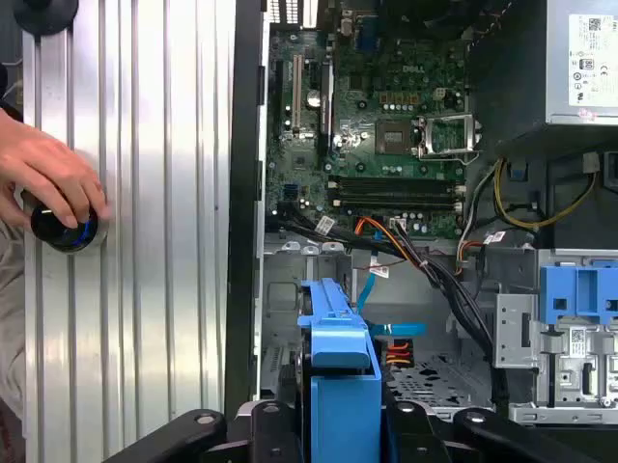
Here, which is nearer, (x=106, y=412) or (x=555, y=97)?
(x=555, y=97)

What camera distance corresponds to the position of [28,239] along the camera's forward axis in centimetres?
46.5

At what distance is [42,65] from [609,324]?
663mm

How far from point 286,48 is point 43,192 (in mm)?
311

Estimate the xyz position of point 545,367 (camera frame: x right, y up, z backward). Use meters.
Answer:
(0.197, -0.109, -0.313)

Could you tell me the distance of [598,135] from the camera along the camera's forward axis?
0.347 m

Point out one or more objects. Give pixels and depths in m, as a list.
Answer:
- black knob (63,231): 0.418 m

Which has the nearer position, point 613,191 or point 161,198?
point 613,191

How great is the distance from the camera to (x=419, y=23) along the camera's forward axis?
0.414 m

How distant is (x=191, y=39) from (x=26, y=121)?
0.226 metres

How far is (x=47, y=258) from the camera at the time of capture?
1.526 ft

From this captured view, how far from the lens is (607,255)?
0.308 m

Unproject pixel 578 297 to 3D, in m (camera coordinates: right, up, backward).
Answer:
(0.218, -0.050, -0.304)

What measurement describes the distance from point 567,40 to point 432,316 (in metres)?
0.313

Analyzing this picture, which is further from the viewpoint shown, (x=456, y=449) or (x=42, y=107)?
(x=42, y=107)

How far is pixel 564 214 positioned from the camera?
1.318 feet

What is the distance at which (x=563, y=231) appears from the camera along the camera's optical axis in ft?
1.426

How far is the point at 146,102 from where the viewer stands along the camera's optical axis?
1.540 ft
